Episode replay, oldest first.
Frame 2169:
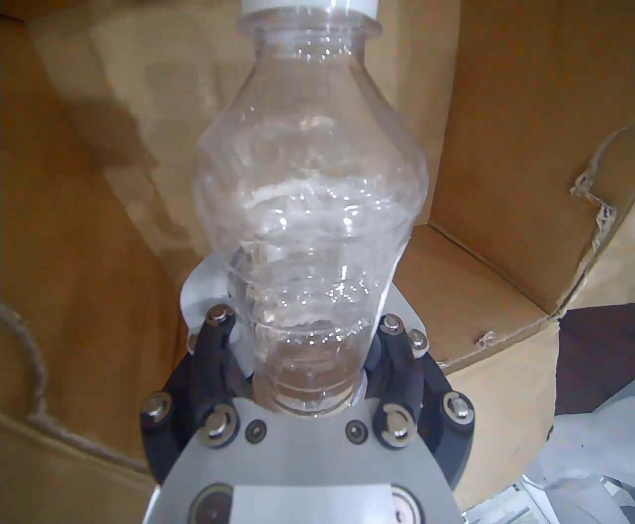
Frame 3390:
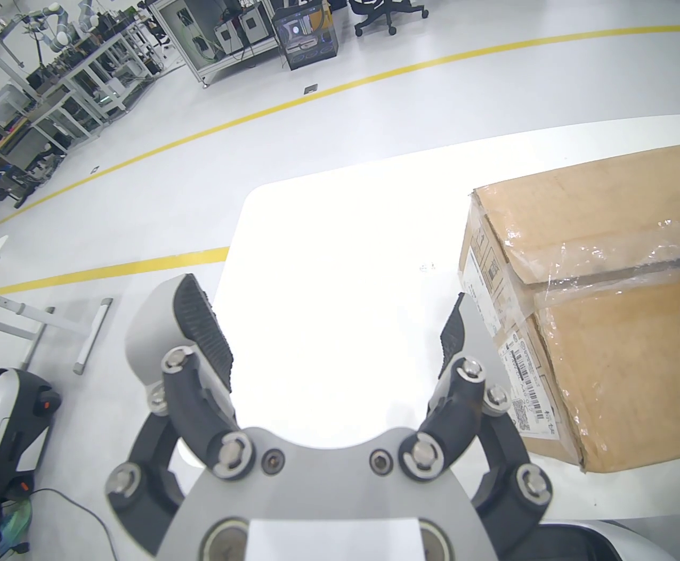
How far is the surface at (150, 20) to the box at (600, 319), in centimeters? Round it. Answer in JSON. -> {"answer_cm": 685}
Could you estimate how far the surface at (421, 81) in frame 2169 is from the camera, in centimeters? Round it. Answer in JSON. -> {"answer_cm": 19}
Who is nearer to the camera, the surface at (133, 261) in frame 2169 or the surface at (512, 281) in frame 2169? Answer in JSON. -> {"answer": "surface at (133, 261) in frame 2169"}
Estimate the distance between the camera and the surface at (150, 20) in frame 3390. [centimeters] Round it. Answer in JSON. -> {"answer_cm": 390}
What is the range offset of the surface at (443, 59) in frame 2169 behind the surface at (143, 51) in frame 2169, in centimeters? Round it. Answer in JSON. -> {"answer_cm": 5}
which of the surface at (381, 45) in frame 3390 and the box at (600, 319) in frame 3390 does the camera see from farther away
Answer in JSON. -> {"answer": "surface at (381, 45) in frame 3390"}
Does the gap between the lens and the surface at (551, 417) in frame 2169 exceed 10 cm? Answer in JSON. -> {"answer": true}
